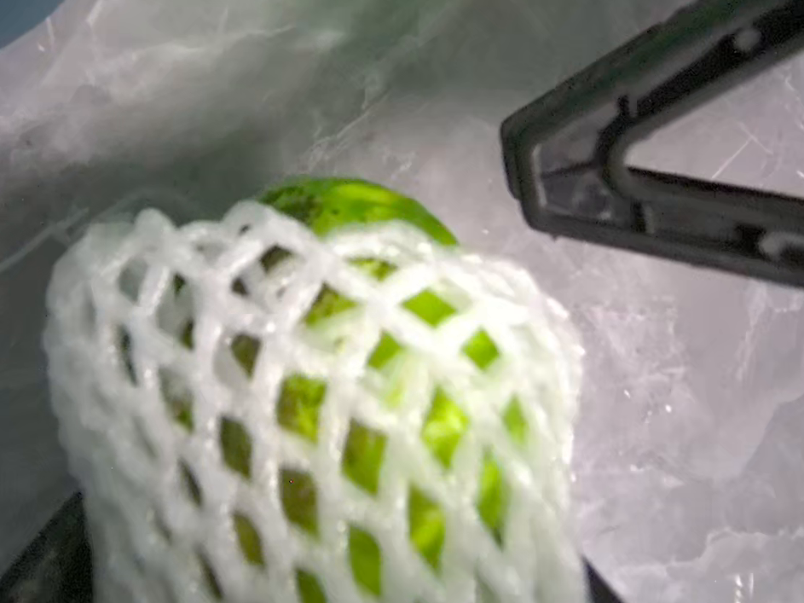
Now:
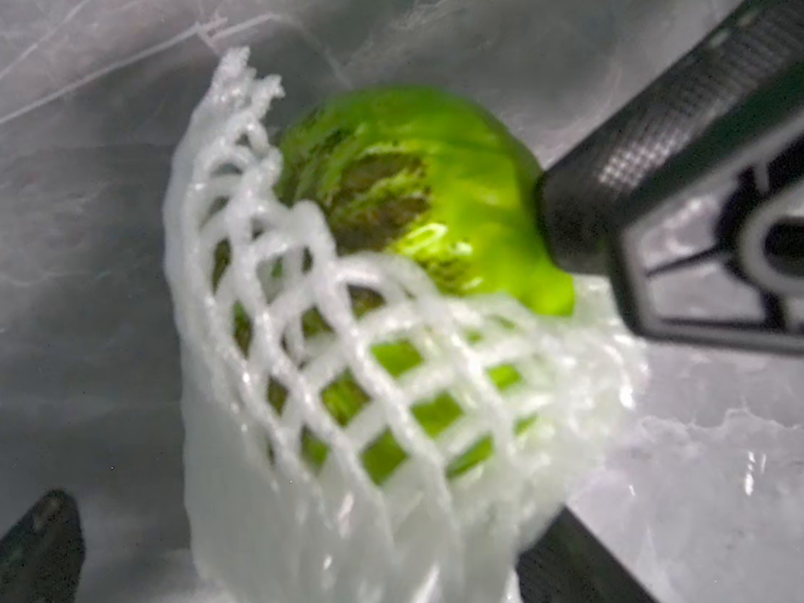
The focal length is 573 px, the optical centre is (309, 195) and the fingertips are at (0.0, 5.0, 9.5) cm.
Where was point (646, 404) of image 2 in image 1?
[620, 553]
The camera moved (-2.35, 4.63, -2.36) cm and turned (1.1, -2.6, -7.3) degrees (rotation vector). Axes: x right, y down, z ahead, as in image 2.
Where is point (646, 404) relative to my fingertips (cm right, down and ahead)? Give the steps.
Same point in image 1: (620, 553)
Lens distortion: small
Corrected for the turn = (620, 553) rotated by (-1.1, 2.6, 7.3) degrees = (608, 617)
Shift in y = 617 - 404 = 213 px
Pixels from centre = 617 - 195 = 422 px
Depth = (focal length × move down - pixels from centre × move ahead) / shift = (573 × 4.63 - 422 × (-2.36)) / 213 = (2652.99 - (-995.92)) / 213 = 3648.91 / 213 = 17.1 cm
Right of the camera ≈ 10.1 cm
Down from the camera ≈ 5.9 cm
From the fingertips = (right, down, depth) - fingertips = (10.1, 5.9, 17.1) - (0.0, 5.0, 9.5) = (10.1, 0.9, 7.6) cm
Between the fingers? no
